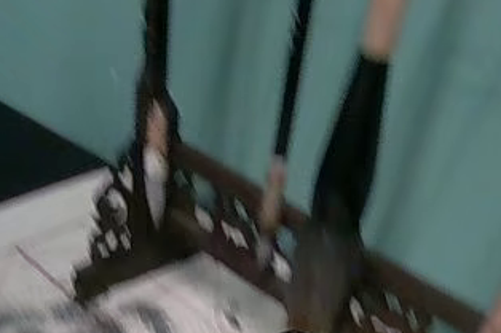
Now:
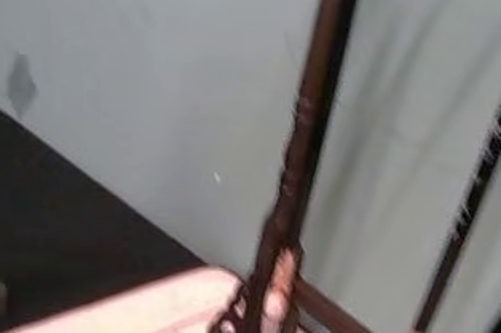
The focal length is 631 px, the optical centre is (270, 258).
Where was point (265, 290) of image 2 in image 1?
[143, 151]
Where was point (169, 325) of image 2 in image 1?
[74, 219]
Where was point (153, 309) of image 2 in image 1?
[58, 208]
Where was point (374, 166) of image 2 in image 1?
[254, 34]
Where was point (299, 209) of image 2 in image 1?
[158, 58]
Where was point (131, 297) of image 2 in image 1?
[35, 198]
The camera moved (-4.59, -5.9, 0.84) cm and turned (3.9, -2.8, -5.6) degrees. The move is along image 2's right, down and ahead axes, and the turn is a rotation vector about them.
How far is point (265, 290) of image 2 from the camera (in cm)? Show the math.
Same point in image 1: (143, 151)
Lens distortion: small
With the camera's turn undone = (143, 151) rotated by (-3.9, 2.8, 5.6) degrees = (185, 185)
Parallax in y = 185 − 290 = -105 px
Pixels from centre = 185 − 258 = -73 px
Depth = (focal length × move down − pixels from centre × move ahead) ÷ parallax = (631 × (-5.9) − (-73) × 0.84) ÷ (-105) = (-3722.9 − (-61.32)) ÷ (-105) = -3661.58 ÷ (-105) = 34.9 cm
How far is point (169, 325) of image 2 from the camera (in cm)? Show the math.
Same point in image 1: (74, 219)
Lens distortion: small
With the camera's turn undone = (74, 219) rotated by (-3.9, 2.8, 5.6) degrees = (110, 245)
Parallax in y = 245 − 325 = -80 px
Pixels from centre = 245 − 258 = -13 px
Depth = (focal length × move down − pixels from centre × move ahead) ÷ parallax = (631 × (-5.9) − (-13) × 0.84) ÷ (-80) = (-3722.9 − (-10.92)) ÷ (-80) = -3711.98 ÷ (-80) = 46.4 cm
